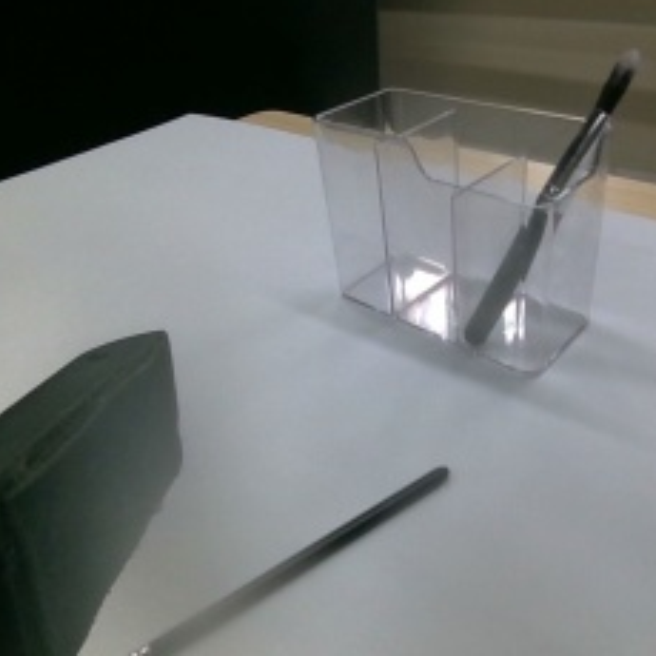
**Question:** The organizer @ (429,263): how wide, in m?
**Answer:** Around 0.132 meters, I'd say.

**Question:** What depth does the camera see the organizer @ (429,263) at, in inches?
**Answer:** About 11.3 inches.

